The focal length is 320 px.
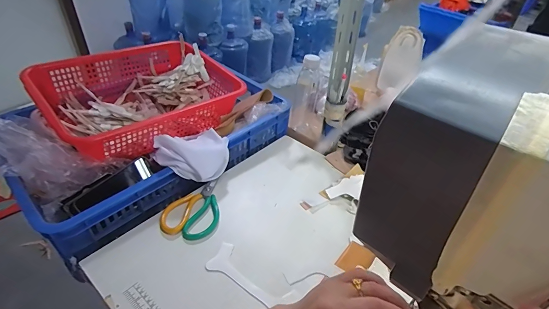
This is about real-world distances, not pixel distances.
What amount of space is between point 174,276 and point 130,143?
0.29 m

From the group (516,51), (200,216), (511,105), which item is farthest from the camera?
(200,216)

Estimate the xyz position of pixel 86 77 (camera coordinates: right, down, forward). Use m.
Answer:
(-0.462, -0.189, 0.788)

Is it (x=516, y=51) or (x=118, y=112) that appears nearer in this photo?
(x=516, y=51)

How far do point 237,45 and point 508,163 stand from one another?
231.8cm

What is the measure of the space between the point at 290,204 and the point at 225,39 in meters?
1.82

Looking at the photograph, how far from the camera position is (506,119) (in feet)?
0.42

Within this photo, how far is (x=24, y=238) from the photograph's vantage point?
52.03 inches

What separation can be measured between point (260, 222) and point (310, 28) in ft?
7.93

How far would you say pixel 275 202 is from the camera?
653 millimetres

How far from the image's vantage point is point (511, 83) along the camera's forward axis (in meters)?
0.14

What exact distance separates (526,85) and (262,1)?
7.929 ft

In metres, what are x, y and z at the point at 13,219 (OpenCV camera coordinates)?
(-1.129, 0.281, 1.387)

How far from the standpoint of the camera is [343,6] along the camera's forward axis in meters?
0.61

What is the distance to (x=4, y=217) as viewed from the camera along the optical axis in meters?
1.43

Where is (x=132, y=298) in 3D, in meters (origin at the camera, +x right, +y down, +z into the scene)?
(-0.214, 0.218, 0.484)

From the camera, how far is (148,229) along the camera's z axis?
574mm

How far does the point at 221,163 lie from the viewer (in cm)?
66.2

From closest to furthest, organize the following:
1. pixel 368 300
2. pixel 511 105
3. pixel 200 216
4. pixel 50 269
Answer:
pixel 511 105 → pixel 368 300 → pixel 200 216 → pixel 50 269

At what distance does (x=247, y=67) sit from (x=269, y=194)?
188.2cm

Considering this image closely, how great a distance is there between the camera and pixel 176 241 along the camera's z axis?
1.841 feet

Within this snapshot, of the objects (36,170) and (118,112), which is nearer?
(36,170)

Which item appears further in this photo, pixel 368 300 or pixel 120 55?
pixel 120 55
